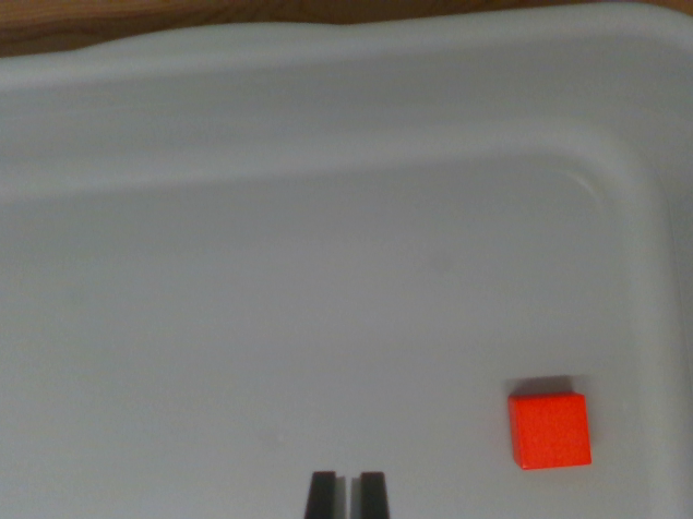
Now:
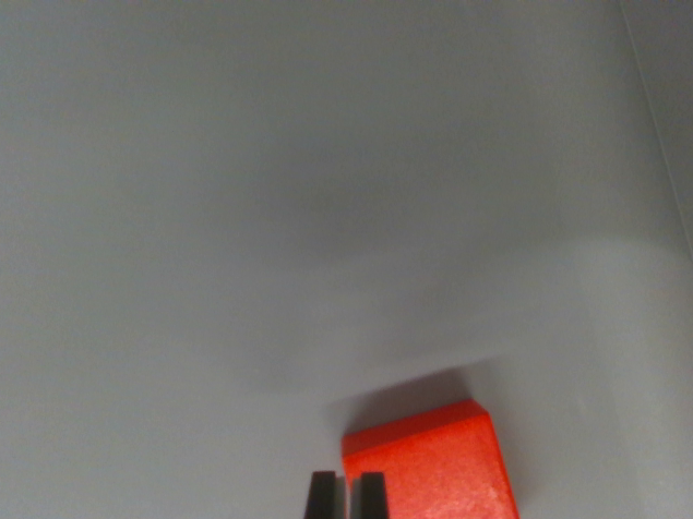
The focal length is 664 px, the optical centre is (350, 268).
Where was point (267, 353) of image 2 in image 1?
[482, 350]
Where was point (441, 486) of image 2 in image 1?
[556, 423]
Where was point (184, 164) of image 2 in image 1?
[462, 259]
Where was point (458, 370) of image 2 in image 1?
[569, 376]
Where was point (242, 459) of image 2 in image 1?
[461, 396]
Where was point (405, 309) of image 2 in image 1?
[549, 343]
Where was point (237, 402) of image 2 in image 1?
[464, 370]
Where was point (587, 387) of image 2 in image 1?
[628, 397]
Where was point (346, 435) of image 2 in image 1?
[511, 395]
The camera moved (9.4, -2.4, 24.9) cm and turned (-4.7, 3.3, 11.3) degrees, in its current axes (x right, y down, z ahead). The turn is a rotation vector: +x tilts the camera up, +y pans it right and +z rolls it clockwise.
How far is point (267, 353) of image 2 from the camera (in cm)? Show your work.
In image 1: (482, 350)
Lens distortion: small
Without the rotation = (482, 350) rotated by (4.7, -3.3, -11.3) degrees = (450, 272)
Parallax in x = 450 - 267 = 183 px
Pixels from centre = 450 - 350 = 100 px
Depth = (focal length · move right - pixels from centre · move ahead) / parallax = (664 · 9.4 - 100 · 24.9) / 183 = (6241.6 - 2490) / 183 = 3751.6 / 183 = 20.5 cm
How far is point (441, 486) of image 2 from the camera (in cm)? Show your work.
In image 1: (556, 423)
Lens distortion: small
Without the rotation = (556, 423) rotated by (4.7, -3.3, -11.3) degrees = (533, 327)
Parallax in y = 327 - 486 = -159 px
Pixels from centre = 327 - 268 = 59 px
Depth = (focal length · move down - pixels from centre · move ahead) / parallax = (664 · (-2.4) - 59 · 24.9) / (-159) = (-1593.6 - 1469.1) / (-159) = -3062.7 / (-159) = 19.3 cm
